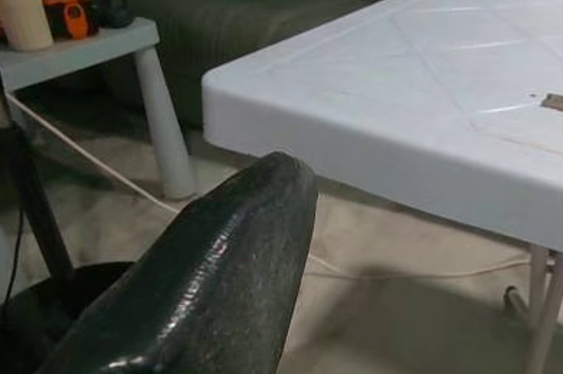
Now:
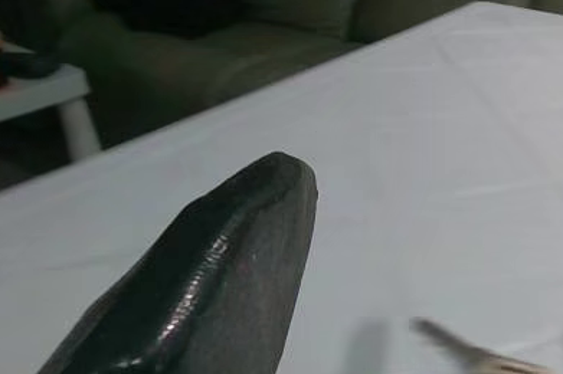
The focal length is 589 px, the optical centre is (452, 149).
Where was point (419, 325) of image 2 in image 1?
out of view
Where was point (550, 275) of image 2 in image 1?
out of view
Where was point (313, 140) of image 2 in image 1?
[463, 12]
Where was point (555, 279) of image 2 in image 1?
out of view
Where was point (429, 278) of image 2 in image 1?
out of view
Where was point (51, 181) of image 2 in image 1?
[321, 26]
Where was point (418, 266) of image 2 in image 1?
out of view
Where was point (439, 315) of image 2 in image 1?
out of view
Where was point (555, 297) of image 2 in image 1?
out of view
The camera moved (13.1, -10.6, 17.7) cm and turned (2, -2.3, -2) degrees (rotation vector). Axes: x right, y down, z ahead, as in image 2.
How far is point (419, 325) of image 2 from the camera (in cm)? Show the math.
In image 1: out of view, so can't triangulate
Estimated depth ≈ 24.2 cm
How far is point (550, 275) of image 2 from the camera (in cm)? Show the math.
In image 1: out of view, so can't triangulate
Estimated depth ≈ 28.3 cm
